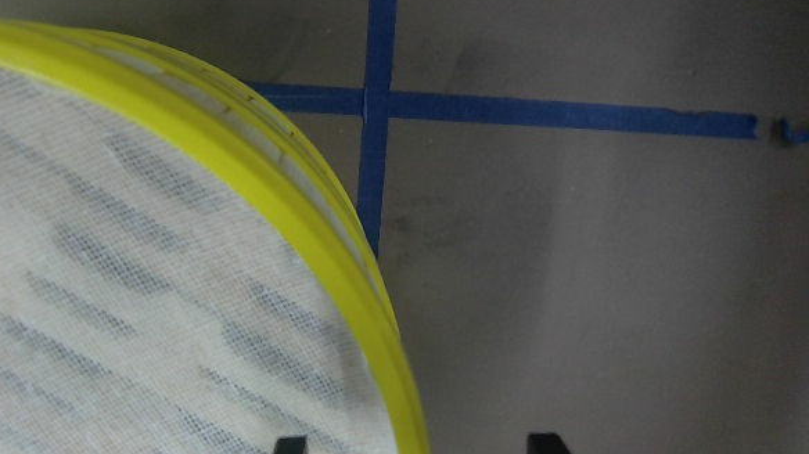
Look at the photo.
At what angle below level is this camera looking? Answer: Around 74 degrees.
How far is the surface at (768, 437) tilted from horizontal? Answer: Around 0 degrees.
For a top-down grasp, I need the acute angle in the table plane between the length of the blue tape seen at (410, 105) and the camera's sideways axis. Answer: Around 5 degrees.
